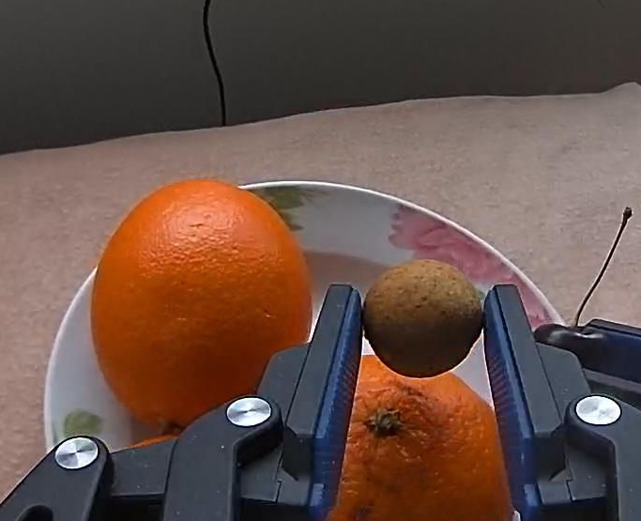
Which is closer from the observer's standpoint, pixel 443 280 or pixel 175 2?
pixel 443 280

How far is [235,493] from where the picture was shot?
7.1 centimetres

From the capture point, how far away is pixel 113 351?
14.4cm

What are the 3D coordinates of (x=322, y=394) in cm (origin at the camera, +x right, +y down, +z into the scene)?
(0.0, 2.1, 9.0)

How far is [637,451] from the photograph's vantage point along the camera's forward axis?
68 millimetres

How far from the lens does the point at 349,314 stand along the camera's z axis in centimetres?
11.4

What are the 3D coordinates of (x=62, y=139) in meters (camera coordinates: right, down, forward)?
(-0.200, -0.083, 0.405)

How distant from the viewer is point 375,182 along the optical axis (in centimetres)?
28.3

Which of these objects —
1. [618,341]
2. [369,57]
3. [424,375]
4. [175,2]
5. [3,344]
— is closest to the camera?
[424,375]

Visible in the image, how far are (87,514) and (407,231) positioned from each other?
179 millimetres

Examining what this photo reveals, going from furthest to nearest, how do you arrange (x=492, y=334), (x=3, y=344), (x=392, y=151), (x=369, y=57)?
(x=369, y=57) > (x=392, y=151) > (x=3, y=344) > (x=492, y=334)

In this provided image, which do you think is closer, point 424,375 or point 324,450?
point 324,450

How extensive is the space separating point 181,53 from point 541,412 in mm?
377

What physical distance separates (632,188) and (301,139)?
202mm

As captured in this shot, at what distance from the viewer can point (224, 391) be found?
0.14 metres

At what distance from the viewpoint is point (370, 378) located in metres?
0.15

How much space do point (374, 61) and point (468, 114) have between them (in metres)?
0.15

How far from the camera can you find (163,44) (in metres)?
0.38

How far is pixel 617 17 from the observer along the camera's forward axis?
529 mm

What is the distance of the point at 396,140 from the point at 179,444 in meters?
0.25

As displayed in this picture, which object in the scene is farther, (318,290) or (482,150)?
(482,150)

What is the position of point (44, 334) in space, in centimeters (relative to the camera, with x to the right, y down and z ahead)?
(-10.5, 3.1, 20.0)

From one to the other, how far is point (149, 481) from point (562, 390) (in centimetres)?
6.5
